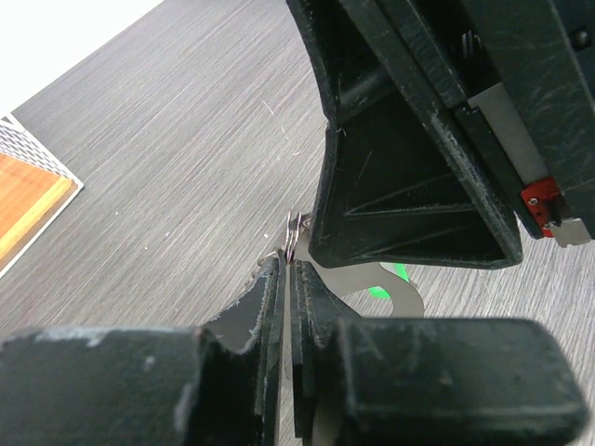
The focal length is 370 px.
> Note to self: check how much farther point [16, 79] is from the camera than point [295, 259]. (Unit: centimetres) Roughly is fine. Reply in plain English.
From the viewpoint, point [16, 79] is farther than point [295, 259] by approximately 33 centimeters.
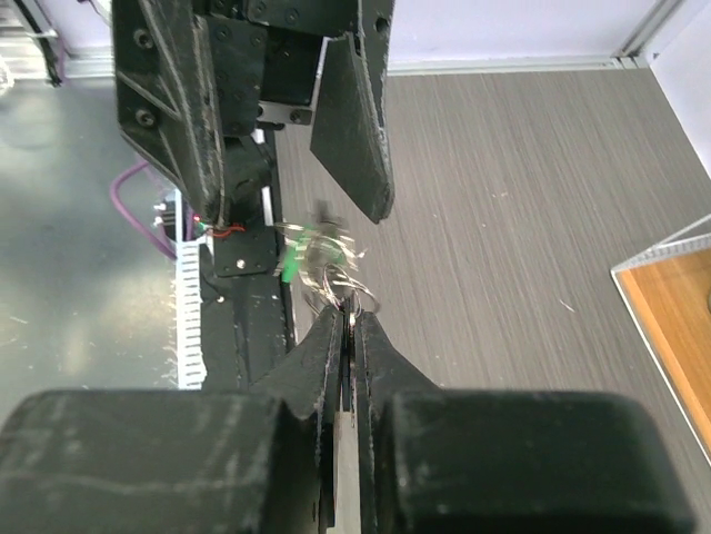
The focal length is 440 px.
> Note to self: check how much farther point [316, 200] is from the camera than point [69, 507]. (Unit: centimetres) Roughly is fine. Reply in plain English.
From the viewpoint, point [316, 200] is farther than point [69, 507] by approximately 59 centimeters.
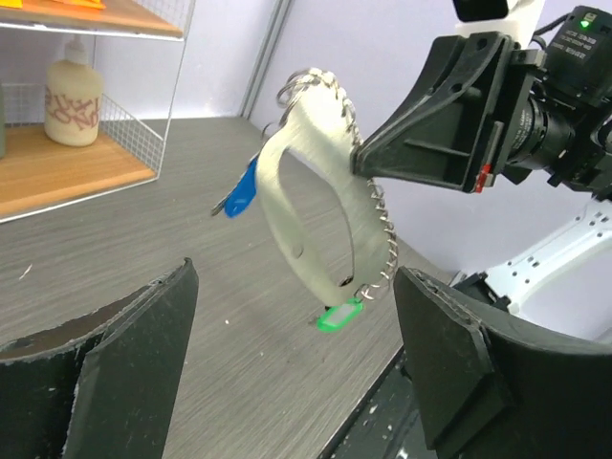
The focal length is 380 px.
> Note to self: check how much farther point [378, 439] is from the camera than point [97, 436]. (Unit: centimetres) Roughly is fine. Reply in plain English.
From the viewpoint, point [378, 439] is farther than point [97, 436] by approximately 37 centimeters.
